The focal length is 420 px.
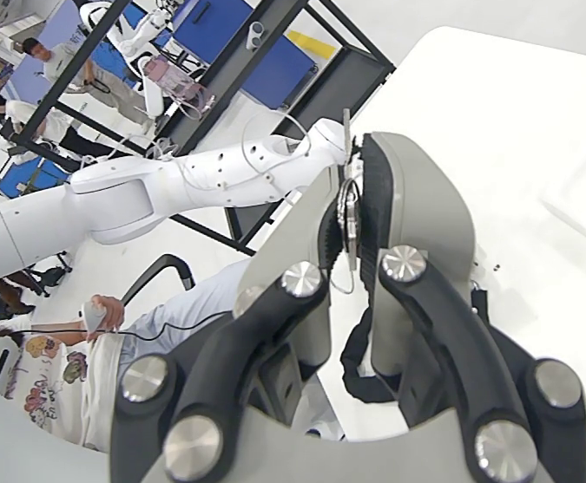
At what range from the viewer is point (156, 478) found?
0.067 meters

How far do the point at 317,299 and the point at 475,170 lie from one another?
554 mm

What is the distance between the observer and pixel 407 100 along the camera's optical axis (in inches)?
29.17

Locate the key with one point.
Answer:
(346, 129)

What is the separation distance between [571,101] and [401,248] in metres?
0.551

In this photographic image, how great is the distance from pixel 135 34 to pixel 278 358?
9.721ft

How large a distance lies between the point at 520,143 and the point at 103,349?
1.005 meters

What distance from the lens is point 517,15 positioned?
1389mm

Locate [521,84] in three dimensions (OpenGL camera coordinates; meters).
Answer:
(0.339, 0.231, -0.549)

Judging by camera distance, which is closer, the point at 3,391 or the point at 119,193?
the point at 119,193

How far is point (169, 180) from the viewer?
59.2 cm

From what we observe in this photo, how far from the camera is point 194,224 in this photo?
4.353 feet

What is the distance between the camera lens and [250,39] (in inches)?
45.42

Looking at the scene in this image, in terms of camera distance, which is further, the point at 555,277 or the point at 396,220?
the point at 555,277

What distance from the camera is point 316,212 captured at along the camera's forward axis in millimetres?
113

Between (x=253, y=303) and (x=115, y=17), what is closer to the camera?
(x=253, y=303)

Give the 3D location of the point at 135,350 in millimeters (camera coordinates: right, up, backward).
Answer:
(-363, -250, -1092)

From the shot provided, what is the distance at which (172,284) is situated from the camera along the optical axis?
8.309ft
